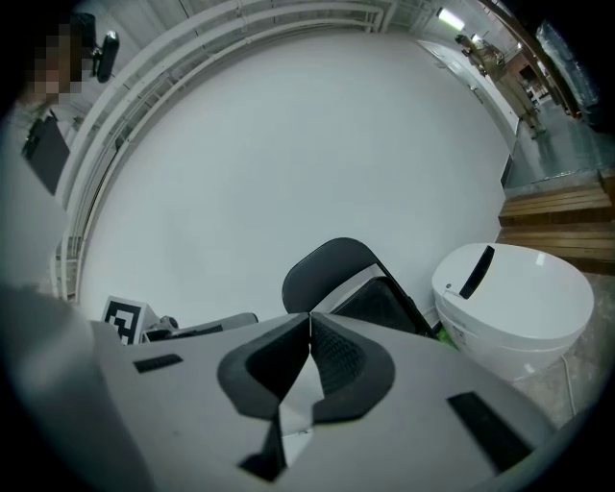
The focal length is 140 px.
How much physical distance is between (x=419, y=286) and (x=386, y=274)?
30.6cm

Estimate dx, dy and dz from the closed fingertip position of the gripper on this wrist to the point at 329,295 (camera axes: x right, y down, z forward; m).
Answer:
(0.099, 0.175, 0.499)

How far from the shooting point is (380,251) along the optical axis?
26.23 inches

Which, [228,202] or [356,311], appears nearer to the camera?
[356,311]

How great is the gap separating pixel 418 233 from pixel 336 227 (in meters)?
0.457

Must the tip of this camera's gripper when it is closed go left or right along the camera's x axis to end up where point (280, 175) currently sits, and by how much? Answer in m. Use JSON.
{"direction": "left", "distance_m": 0.128}

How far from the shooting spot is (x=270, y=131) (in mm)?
660

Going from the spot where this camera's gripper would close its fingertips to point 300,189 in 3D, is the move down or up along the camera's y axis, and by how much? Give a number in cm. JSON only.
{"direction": "up", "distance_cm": 30.6}

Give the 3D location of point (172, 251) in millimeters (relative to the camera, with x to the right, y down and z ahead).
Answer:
(-794, 49, 669)

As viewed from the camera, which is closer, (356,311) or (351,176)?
(356,311)

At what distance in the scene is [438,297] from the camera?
18.75 inches

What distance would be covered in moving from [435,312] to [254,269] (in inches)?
43.12

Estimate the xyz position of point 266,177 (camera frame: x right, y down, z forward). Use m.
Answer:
(-0.202, -0.324, 0.664)

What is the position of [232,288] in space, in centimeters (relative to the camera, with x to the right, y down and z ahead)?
(-38.4, 23.2, 67.0)

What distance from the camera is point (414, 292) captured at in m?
0.669

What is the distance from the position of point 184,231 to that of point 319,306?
82.0 centimetres

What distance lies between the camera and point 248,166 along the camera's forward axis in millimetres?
663

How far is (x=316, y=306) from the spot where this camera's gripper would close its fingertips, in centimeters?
53.4

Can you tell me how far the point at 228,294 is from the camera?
670 millimetres

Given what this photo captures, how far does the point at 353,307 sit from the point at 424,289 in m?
0.483

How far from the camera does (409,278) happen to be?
66.8cm

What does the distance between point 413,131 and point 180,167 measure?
1.477 meters

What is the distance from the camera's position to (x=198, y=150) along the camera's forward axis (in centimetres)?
66.1

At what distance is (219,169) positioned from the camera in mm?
663
